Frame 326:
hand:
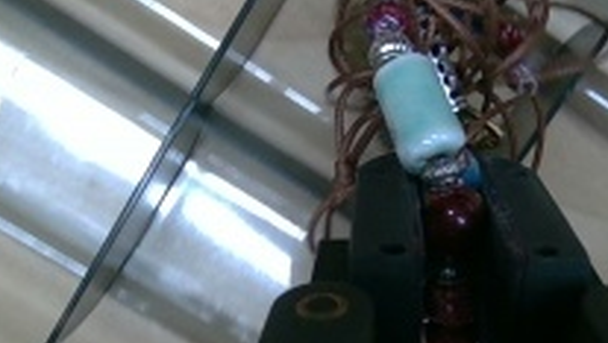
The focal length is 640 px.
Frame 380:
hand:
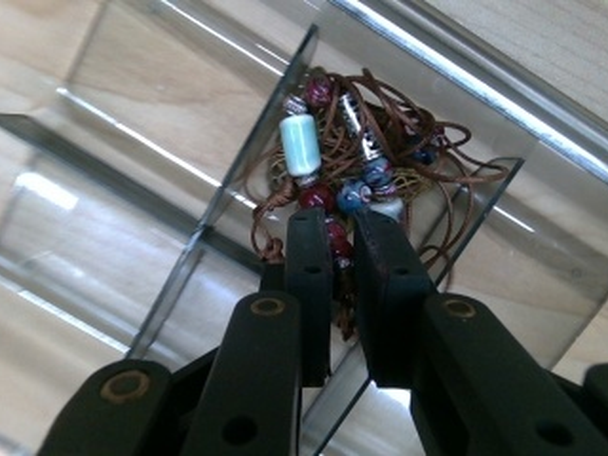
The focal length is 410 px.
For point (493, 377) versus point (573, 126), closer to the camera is point (493, 377).
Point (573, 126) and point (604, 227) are 3.3cm apart.
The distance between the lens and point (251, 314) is 6.9cm.
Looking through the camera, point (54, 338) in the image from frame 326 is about 16.4cm away.
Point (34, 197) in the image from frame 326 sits 16.2cm from the camera.
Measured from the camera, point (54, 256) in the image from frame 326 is 16.4cm away.
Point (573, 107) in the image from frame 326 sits 14.0cm from the camera.
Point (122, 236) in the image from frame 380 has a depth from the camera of 13.2cm.
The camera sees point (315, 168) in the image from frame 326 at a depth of 15.1cm.
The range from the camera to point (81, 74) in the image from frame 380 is 12.3cm.
